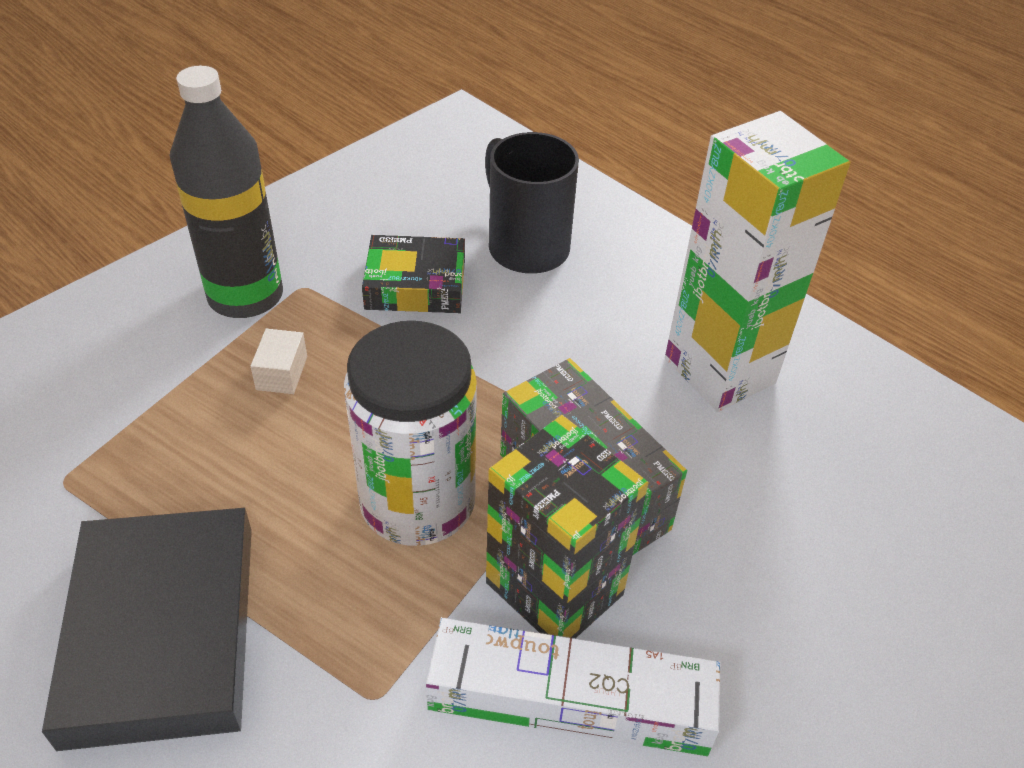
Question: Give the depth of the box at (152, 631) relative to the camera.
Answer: 64.6 cm.

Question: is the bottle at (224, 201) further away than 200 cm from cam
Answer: No.

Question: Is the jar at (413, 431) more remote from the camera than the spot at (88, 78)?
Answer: No.

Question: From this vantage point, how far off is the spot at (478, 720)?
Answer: 64.6 cm.

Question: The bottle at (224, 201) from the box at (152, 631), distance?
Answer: 33.6 cm.

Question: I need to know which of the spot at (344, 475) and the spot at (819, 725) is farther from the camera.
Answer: The spot at (344, 475).

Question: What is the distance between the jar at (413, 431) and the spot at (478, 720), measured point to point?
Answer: 19.1 cm.

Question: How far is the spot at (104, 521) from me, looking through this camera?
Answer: 70.1 cm.

